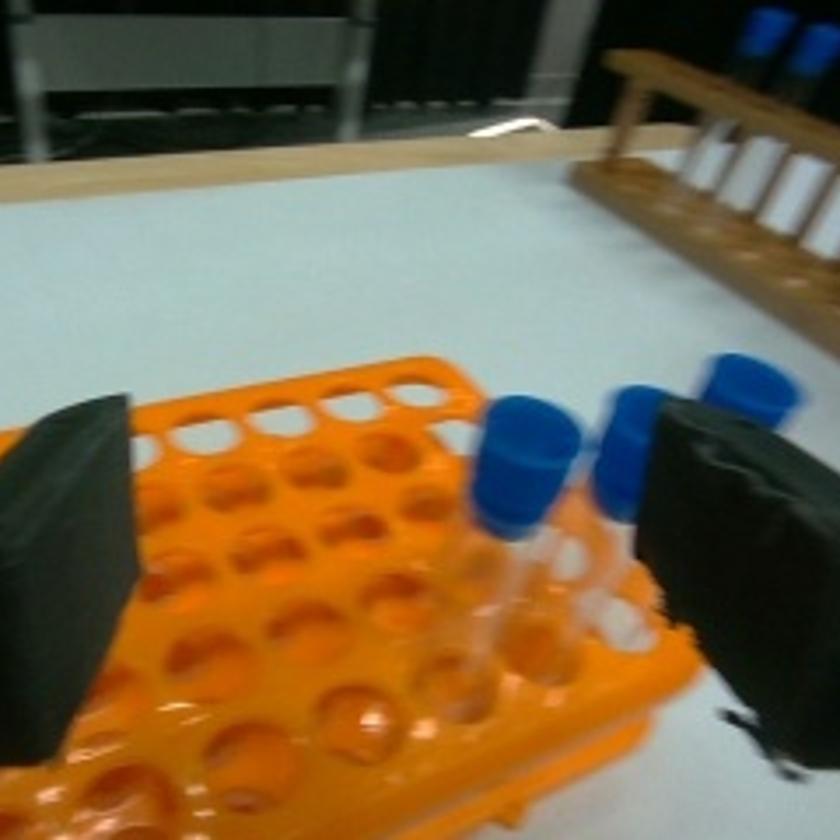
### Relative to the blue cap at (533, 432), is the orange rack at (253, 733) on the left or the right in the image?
left

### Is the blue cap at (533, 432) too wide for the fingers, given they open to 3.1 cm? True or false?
false

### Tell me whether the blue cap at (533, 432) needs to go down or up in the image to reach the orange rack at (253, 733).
down

